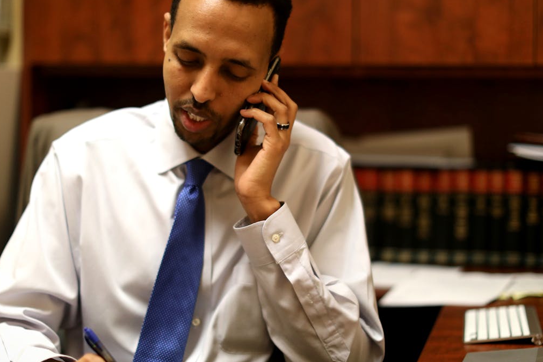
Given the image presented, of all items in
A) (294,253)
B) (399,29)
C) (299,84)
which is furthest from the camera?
(299,84)

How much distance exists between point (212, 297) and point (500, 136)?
140 centimetres

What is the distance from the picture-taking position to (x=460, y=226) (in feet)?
7.47

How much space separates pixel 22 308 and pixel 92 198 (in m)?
0.24

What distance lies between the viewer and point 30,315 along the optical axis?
1.33 metres

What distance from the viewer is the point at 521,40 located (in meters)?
2.12

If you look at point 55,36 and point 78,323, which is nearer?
point 78,323

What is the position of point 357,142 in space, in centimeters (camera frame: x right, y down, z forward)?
(28, -13, 246)

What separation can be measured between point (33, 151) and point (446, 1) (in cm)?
120

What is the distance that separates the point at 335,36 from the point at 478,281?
2.67ft

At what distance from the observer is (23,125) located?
2.38 meters

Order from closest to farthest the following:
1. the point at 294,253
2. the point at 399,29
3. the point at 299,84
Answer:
the point at 294,253 → the point at 399,29 → the point at 299,84

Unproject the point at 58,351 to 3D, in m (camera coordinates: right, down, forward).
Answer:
(-0.37, 0.30, 1.31)

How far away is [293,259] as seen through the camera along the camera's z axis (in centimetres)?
128

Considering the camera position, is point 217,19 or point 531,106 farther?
point 531,106

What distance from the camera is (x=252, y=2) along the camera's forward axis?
134cm

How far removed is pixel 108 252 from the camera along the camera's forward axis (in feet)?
4.65

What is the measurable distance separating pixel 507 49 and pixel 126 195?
48.2 inches

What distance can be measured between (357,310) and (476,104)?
133 cm

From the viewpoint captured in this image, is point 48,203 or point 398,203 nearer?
point 48,203

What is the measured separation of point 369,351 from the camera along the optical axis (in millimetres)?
1394

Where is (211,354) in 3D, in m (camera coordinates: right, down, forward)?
(-0.11, 0.32, 1.37)

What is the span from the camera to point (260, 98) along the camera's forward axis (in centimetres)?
141
